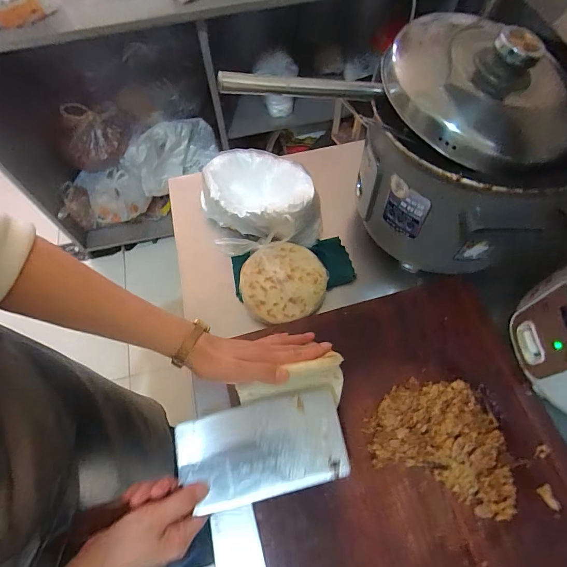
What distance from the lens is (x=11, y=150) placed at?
1271 millimetres

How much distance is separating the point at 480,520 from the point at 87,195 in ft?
4.869

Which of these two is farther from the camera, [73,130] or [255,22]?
[73,130]

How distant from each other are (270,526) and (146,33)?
1.289m

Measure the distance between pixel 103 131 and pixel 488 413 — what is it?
1.411 meters

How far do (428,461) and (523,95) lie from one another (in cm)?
41.7

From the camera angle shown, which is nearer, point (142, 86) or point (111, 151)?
point (142, 86)

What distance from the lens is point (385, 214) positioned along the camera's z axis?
48.4 centimetres

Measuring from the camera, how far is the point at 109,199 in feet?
4.483

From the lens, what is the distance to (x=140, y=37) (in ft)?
3.589

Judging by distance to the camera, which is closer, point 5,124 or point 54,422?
point 54,422

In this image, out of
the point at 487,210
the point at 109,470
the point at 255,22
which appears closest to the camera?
the point at 487,210

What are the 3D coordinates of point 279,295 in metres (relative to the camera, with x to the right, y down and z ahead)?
(-0.006, 0.017, 0.517)

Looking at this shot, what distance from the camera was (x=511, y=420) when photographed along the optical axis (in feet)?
1.416

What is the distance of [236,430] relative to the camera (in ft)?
1.355

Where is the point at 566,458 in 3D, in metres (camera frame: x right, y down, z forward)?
(0.335, 0.207, 0.421)

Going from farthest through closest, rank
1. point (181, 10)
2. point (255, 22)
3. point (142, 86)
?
1. point (142, 86)
2. point (255, 22)
3. point (181, 10)

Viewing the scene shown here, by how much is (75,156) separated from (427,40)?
1.271m

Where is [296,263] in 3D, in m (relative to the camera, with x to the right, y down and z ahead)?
(0.020, -0.031, 0.532)

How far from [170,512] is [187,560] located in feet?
2.268

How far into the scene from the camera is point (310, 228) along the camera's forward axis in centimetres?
56.2

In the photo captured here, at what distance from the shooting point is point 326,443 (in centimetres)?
40.3

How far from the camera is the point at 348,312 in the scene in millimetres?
508
